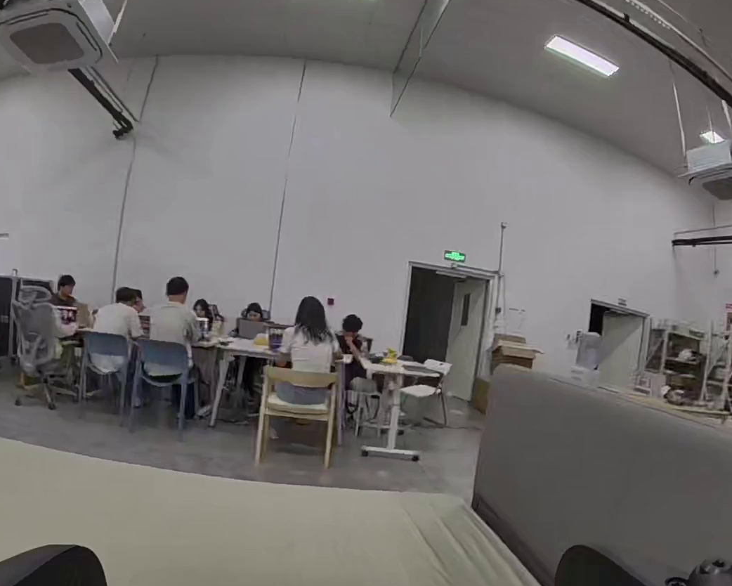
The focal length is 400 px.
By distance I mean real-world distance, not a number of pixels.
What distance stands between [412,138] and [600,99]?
352.9 cm

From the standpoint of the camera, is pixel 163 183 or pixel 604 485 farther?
pixel 163 183

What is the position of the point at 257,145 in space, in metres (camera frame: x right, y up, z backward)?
(-1.642, 2.375, -5.945)

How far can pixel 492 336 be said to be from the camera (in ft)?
21.155

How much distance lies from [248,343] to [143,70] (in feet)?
18.213

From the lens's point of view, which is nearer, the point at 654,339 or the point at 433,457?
the point at 433,457

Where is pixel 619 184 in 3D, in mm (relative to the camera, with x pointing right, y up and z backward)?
(5254, 2437, -7203)

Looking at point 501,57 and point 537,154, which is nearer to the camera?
point 501,57

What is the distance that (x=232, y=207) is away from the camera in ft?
19.092

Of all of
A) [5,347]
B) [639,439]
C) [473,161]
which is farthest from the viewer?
[473,161]

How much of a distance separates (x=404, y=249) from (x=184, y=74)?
15.674 feet

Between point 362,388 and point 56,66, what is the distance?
4.460 metres

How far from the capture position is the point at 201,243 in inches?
224.43

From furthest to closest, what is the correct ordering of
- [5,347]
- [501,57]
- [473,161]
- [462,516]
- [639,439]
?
1. [473,161]
2. [501,57]
3. [5,347]
4. [462,516]
5. [639,439]

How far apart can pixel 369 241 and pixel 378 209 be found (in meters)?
0.547

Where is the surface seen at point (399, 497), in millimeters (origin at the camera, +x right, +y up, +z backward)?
(128, -704, -1267)

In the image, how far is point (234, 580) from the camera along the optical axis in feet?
2.200

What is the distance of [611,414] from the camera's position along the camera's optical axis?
0.732 meters

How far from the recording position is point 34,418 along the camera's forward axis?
2.488 meters

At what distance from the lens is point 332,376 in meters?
2.747

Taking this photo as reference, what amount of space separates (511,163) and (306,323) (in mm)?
5485

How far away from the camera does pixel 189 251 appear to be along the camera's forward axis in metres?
5.657

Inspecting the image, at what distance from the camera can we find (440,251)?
6365 millimetres
